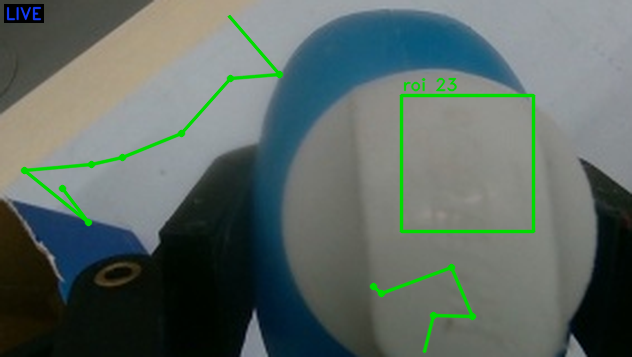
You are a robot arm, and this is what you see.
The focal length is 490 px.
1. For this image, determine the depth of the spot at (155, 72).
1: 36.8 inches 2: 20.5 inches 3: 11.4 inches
2: 20.5 inches
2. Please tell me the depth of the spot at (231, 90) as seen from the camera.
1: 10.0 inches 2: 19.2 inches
2: 19.2 inches
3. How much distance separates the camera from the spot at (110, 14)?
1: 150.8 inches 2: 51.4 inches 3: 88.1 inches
2: 51.4 inches
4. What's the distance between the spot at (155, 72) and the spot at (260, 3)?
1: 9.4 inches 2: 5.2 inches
2: 5.2 inches
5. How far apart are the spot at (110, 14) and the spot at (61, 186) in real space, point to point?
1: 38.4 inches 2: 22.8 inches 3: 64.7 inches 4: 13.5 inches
1: 38.4 inches
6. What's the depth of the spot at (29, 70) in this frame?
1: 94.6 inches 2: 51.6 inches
2: 51.6 inches
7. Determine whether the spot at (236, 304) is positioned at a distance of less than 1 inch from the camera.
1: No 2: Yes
1: No
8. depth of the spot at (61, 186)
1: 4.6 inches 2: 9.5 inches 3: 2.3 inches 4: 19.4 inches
4: 19.4 inches
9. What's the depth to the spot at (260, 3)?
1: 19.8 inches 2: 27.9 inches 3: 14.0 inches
1: 19.8 inches
